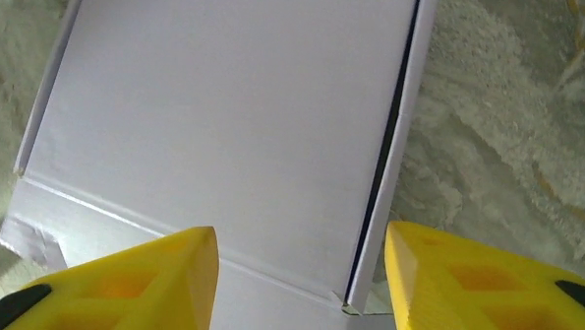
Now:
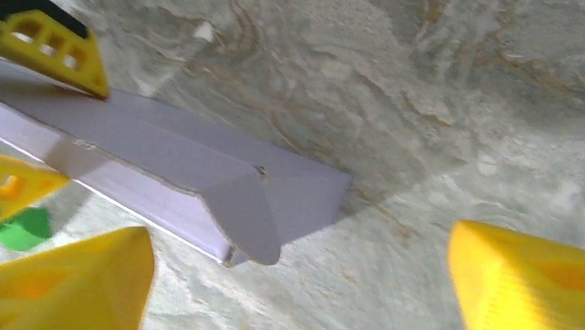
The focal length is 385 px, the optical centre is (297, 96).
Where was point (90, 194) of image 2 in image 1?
hidden
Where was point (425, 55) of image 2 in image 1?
[576, 107]
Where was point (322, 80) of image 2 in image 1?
hidden
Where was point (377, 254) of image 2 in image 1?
out of view
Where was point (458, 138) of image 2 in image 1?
out of view
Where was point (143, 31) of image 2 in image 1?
hidden
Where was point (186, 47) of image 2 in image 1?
hidden
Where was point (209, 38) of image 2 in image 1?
hidden
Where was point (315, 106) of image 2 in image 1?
hidden
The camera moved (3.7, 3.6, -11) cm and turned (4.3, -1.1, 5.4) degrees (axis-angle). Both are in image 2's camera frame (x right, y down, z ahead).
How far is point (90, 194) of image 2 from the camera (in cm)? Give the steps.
Same point in image 1: hidden, so can't triangulate
Depth ≈ 35.8 cm
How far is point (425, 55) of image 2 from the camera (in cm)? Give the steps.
Same point in image 1: (576, 107)
Lens distortion: small
Corrected for the turn = (576, 107) rotated by (-4.3, 1.1, -5.4) degrees = (589, 109)
Shift in x = 589 - 425 = 164 px
Pixels from centre = 589 - 297 = 292 px
Depth = (focal length * move right - pixels from centre * move ahead) / shift = (385 * 3.7 - 292 * (-11)) / 164 = (1424.5 - (-3212)) / 164 = 4636.5 / 164 = 28.3 cm
